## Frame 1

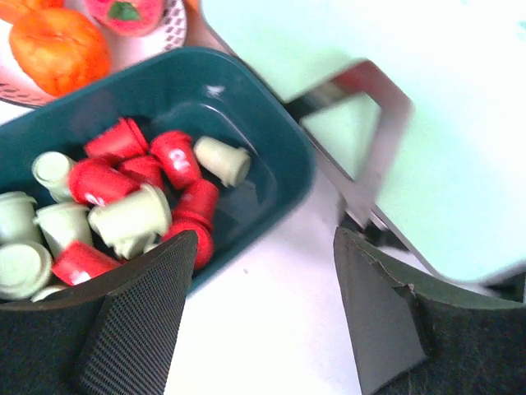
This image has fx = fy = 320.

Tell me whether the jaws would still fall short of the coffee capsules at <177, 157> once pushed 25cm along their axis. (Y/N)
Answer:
N
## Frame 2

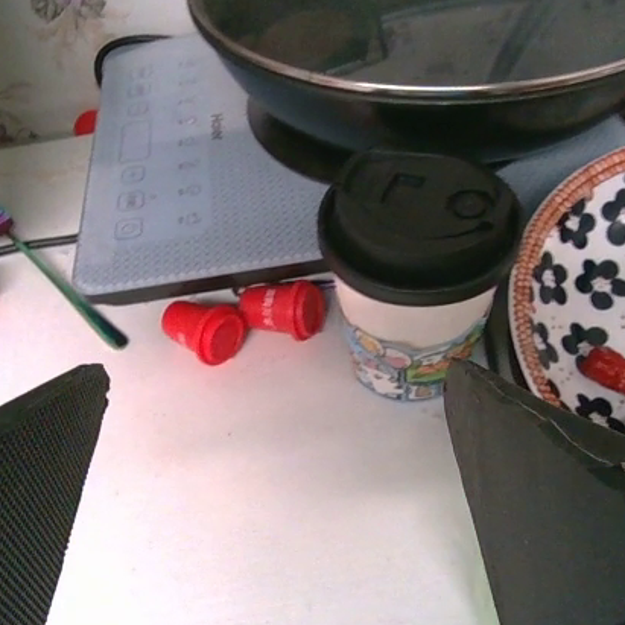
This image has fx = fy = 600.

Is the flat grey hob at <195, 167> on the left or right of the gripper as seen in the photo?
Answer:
Left
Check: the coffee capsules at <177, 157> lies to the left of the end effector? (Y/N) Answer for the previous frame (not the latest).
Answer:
Y
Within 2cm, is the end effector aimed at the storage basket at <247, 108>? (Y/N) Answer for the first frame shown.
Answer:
N
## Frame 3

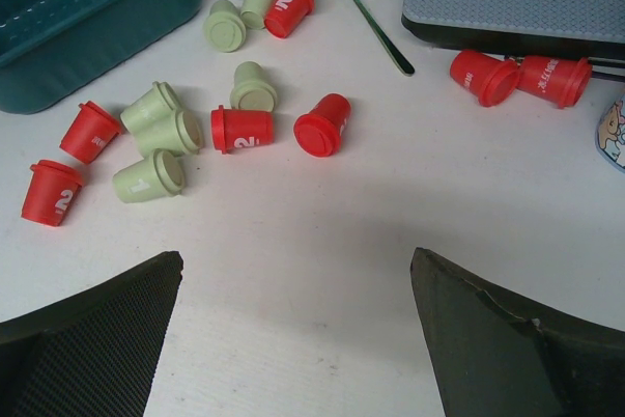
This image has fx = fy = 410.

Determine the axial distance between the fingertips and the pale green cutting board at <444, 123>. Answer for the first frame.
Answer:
10.1cm
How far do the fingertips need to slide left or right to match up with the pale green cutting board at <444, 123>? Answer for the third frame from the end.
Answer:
Right: 13.0cm
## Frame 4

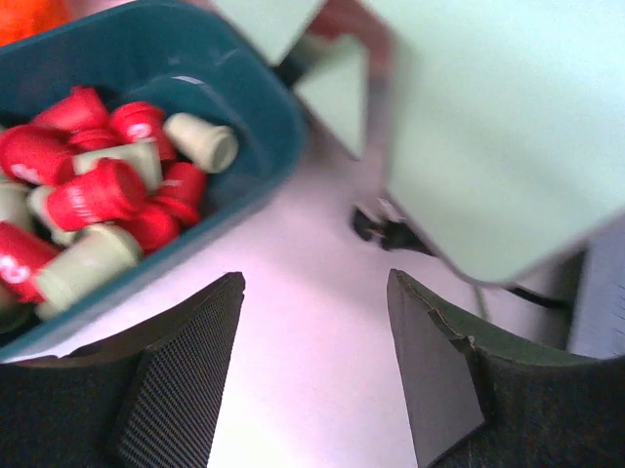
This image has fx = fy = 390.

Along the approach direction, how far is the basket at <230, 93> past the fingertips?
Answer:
19.2cm
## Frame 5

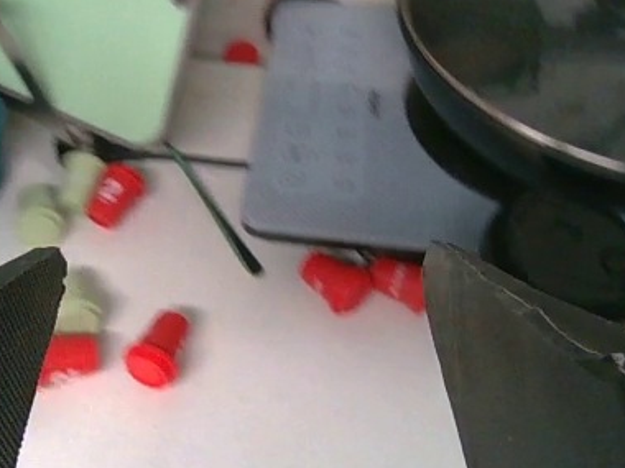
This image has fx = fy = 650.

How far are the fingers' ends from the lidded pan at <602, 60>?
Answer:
39.6cm
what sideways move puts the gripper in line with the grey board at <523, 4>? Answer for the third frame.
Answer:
Right: 16.8cm
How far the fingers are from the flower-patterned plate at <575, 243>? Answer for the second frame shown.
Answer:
22.9cm
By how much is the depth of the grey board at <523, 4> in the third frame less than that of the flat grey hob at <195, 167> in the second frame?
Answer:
10.6cm
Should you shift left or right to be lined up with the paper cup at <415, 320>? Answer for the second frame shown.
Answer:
Right
